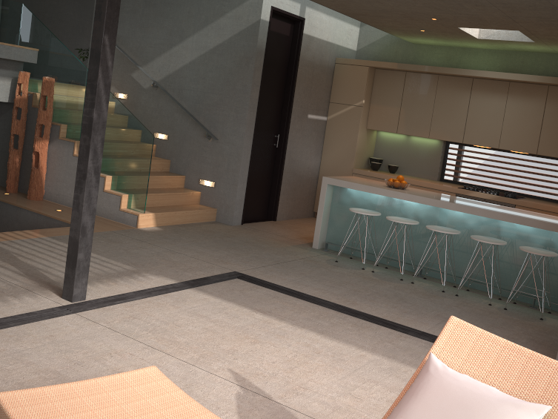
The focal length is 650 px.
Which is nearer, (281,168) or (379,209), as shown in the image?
(379,209)

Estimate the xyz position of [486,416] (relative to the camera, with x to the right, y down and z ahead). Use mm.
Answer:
(791, 786, 2518)

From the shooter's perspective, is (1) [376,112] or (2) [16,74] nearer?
(2) [16,74]

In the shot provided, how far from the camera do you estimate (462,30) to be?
809 centimetres

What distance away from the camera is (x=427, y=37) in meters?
9.14

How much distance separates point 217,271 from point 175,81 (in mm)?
3889

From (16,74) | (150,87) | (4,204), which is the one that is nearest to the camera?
(4,204)

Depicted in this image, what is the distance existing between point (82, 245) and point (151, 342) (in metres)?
0.98

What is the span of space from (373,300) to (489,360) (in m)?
3.35

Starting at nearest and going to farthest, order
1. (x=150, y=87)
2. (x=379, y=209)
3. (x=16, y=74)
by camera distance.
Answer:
(x=379, y=209) → (x=16, y=74) → (x=150, y=87)

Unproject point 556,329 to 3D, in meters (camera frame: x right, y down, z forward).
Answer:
(2.57, 1.11, 6.04)

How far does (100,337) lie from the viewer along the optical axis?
445 centimetres

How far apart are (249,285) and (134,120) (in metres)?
2.93

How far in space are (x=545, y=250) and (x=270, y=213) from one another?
4244 mm

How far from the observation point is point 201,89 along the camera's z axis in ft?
29.8

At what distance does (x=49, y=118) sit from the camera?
8.57 metres

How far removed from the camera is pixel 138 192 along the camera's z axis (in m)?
7.98

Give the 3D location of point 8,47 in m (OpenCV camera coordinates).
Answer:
(-3.50, -2.09, 8.50)

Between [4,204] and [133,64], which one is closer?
[4,204]

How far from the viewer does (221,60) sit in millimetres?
8862

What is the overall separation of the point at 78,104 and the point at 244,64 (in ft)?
7.25

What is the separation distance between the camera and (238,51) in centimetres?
869

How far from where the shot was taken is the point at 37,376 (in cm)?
376
